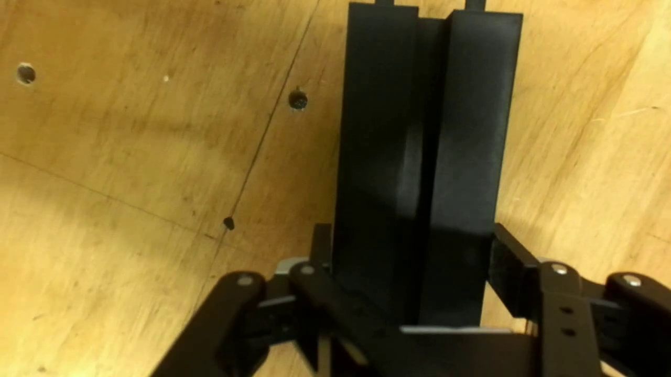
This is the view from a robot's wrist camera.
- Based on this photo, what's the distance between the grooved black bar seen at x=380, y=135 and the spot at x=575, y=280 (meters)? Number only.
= 0.081
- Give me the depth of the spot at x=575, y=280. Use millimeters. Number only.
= 116
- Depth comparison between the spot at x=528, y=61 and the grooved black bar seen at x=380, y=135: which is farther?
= spot at x=528, y=61
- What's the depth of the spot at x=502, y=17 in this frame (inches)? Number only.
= 5.6
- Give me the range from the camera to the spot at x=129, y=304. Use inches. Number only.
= 7.7
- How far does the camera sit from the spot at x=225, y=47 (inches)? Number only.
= 7.3
